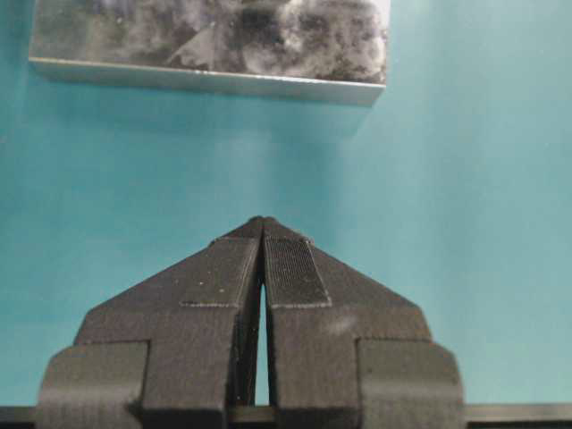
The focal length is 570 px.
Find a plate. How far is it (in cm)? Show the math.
Pixel: (206, 44)
Edges: (29, 53), (386, 53)
Apparent span = 386 - 29 = 357 px
Actual span ≈ 14.4 cm
Distance from the camera = focal length * actual span / apparent span = 570 * 14.4 / 357 = 23.0 cm
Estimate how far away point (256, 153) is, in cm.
24.6
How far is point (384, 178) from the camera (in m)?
0.25
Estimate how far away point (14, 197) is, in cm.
23.9
